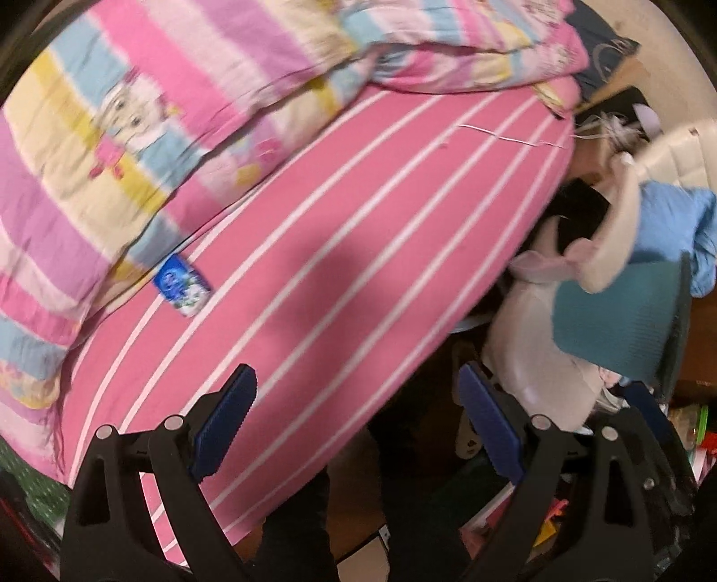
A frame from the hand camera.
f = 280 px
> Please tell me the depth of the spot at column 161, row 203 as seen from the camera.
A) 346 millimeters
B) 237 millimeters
B
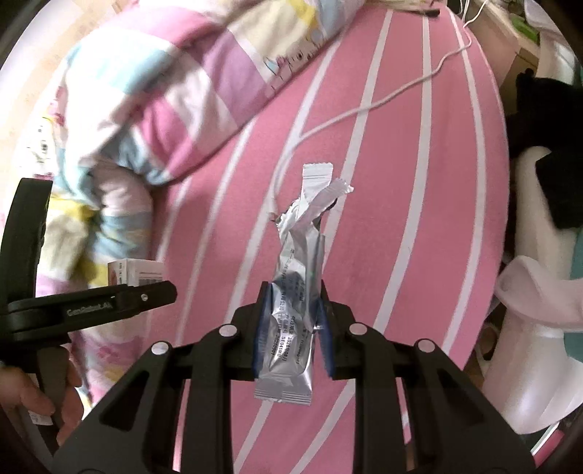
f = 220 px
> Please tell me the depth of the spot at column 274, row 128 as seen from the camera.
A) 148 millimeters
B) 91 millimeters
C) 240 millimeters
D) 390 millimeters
C
